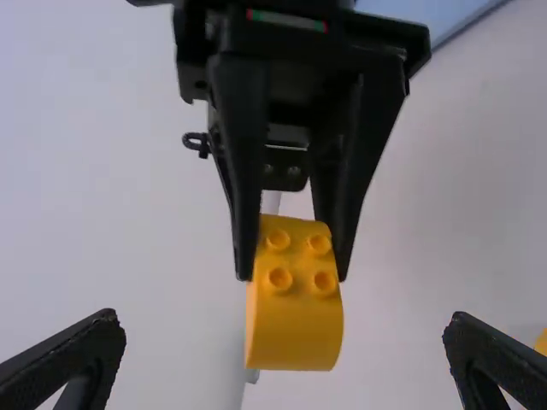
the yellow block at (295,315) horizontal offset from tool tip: Right by 4 mm
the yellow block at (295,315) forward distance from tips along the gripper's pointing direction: 10 mm
